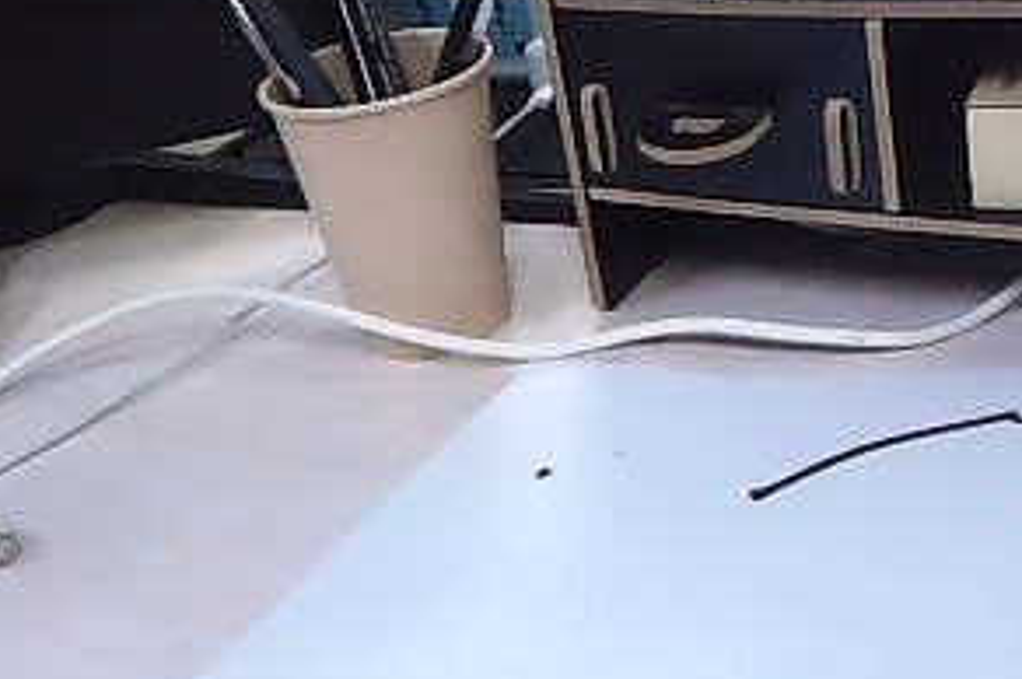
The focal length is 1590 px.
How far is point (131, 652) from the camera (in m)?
0.41
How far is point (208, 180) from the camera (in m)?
0.69
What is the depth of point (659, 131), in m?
0.48
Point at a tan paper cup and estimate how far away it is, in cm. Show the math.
Position in the image: (400, 173)
Edges: (307, 195), (495, 178)
Apparent span = √((495 − 307)² + (195 − 178)²) = 189 px
Actual span ≈ 6.0 cm
Distance = focal length × actual span / apparent span = 1590 × 6.0 / 189 = 50.5 cm
